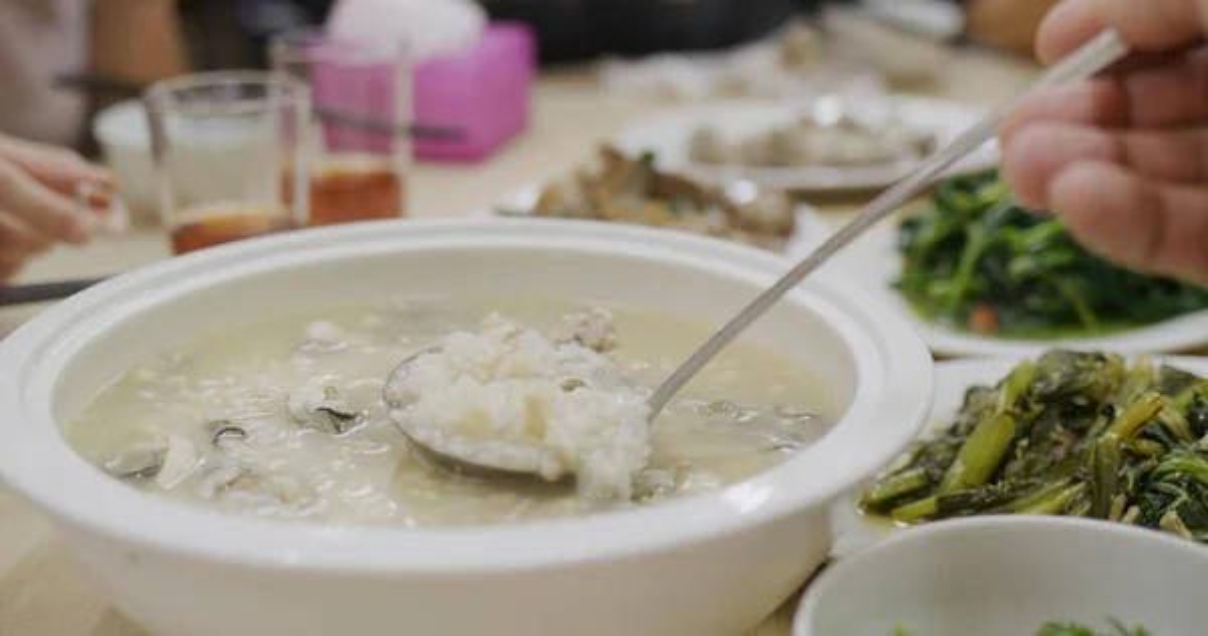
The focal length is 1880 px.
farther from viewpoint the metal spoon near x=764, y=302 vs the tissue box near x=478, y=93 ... the tissue box
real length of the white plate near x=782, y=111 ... 8.8 inches
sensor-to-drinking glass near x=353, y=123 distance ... 36.2 inches
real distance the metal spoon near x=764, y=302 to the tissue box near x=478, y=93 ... 18.7 inches
